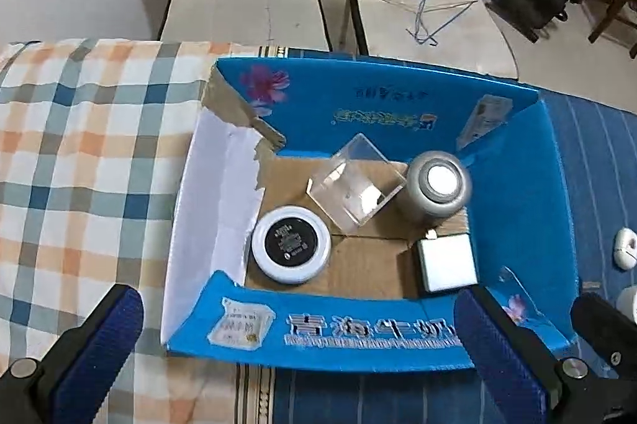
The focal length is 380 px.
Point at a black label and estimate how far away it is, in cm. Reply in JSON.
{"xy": [292, 239], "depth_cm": 35.1}
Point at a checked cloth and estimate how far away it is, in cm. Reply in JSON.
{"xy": [67, 141], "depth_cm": 41.6}
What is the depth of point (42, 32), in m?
0.635
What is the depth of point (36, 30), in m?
0.617
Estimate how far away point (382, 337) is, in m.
0.285
